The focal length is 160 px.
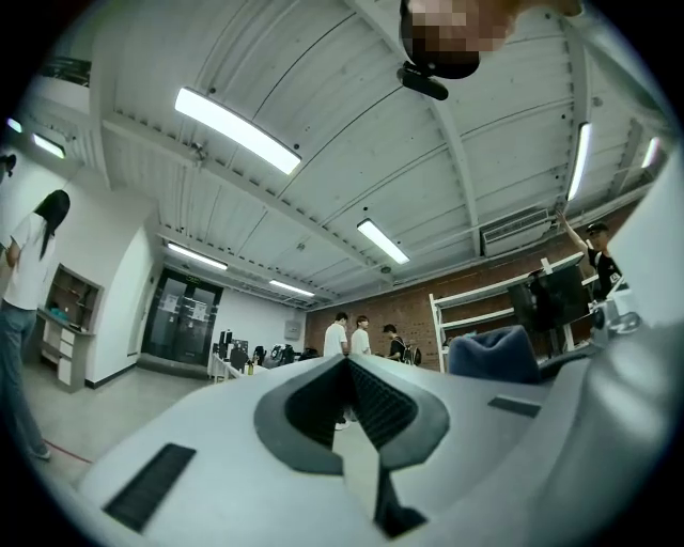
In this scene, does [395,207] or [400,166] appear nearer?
[400,166]

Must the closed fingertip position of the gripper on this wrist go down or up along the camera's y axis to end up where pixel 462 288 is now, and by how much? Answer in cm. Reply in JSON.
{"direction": "down", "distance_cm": 24.7}

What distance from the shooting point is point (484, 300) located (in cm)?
246.6

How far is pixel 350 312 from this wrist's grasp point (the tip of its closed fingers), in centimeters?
442.8

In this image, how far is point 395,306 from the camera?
3.645 meters

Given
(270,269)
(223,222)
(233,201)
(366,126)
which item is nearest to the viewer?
(366,126)

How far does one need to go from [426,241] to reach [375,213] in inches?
49.65

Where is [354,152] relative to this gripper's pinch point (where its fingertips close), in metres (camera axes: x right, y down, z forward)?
(0.138, -1.329, 1.319)

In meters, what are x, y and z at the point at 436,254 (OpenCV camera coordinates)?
(2.010, -0.411, 3.041)

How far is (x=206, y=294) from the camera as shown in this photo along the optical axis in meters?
3.721

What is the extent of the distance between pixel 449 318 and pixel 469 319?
0.644 metres

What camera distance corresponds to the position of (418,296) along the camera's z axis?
338.6cm

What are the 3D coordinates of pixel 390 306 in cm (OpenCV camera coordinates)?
(121.6, 76.7, 373.3)

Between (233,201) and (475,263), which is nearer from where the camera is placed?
(233,201)

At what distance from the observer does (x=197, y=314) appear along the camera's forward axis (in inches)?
134.74

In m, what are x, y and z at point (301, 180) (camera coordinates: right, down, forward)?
(-0.457, -1.129, 1.724)

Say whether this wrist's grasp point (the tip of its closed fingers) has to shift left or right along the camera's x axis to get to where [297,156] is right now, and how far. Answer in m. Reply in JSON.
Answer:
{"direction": "left", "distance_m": 0.368}

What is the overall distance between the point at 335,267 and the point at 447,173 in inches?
105.61

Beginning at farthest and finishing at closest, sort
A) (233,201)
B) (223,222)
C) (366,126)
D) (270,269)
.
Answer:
(270,269) > (223,222) > (233,201) > (366,126)

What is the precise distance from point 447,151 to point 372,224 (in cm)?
122.4

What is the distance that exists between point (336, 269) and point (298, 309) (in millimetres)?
2522

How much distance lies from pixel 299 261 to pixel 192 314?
337.6 centimetres

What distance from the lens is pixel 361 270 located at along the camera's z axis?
3.296 metres

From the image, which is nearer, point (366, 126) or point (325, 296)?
point (366, 126)

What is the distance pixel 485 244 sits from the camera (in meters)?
2.117

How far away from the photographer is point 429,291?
10.726 ft

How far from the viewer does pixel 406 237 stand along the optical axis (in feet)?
8.692
